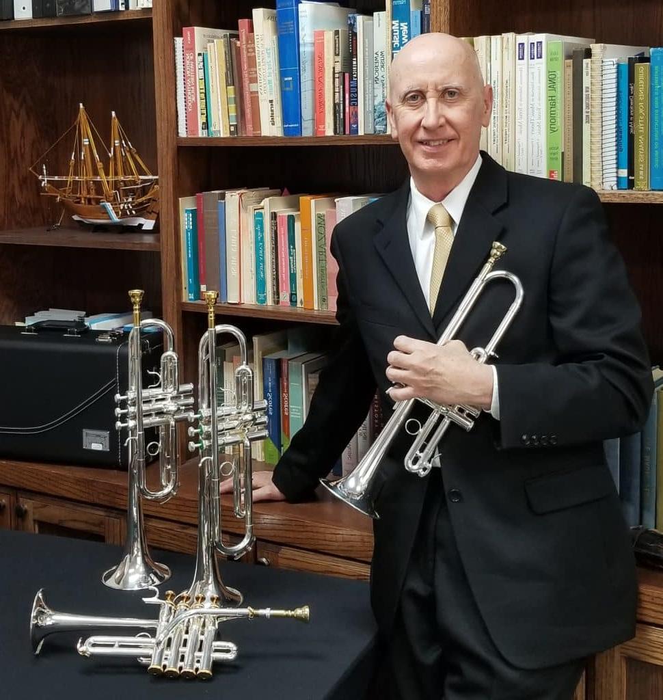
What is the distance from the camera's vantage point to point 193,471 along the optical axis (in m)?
2.47

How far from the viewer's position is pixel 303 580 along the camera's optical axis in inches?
71.2

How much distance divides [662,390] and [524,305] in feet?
1.59

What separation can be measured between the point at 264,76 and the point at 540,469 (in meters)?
1.11

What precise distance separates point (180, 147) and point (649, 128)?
1.09m

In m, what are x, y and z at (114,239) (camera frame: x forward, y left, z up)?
(2.53, 0.54, 0.27)

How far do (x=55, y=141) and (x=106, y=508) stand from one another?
3.78 ft

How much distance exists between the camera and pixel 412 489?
5.66 feet

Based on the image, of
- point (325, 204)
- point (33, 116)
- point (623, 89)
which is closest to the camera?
point (623, 89)

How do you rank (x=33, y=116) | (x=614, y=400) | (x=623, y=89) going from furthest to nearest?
(x=33, y=116)
(x=623, y=89)
(x=614, y=400)

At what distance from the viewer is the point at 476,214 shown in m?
1.68

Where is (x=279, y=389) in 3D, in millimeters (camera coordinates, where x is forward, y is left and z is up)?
(2432, 123, -94)

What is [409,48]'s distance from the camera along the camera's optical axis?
1.66 metres

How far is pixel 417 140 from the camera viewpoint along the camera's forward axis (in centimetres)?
167

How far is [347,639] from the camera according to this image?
1.58m

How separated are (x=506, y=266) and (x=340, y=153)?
3.47 ft

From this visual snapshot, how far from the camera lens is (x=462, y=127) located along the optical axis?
5.41 feet

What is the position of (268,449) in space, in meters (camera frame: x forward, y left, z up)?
(2.47, 0.15, -0.24)

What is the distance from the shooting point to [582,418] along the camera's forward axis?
1.55 m

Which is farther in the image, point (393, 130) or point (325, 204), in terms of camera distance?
point (325, 204)

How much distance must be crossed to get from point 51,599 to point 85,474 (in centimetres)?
72

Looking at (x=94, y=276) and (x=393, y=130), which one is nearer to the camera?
(x=393, y=130)

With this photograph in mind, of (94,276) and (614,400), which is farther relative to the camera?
(94,276)
